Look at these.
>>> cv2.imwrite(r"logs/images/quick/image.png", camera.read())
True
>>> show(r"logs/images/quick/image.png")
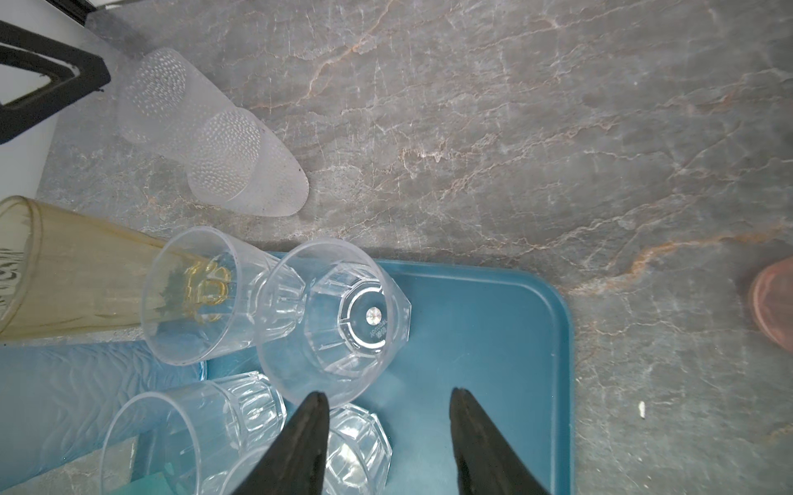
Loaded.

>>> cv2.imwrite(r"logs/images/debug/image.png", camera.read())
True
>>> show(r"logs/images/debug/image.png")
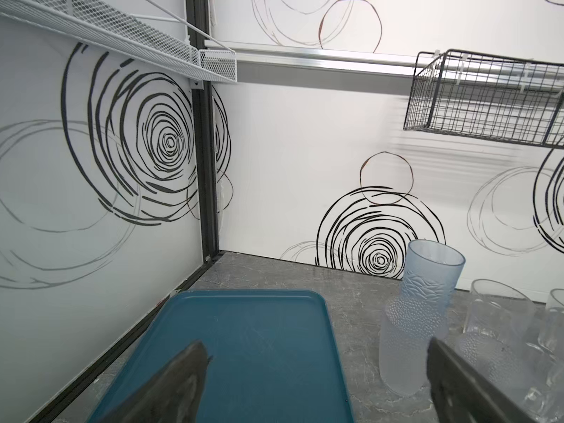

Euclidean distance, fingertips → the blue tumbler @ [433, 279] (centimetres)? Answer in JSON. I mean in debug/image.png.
{"value_cm": 31.1}

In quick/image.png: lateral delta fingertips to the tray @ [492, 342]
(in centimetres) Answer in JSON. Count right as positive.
{"right_cm": 7.9}

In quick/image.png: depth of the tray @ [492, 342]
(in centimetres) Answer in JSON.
{"value_cm": 20.3}

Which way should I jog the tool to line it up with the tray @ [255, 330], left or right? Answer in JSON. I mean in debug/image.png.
{"value": "left"}

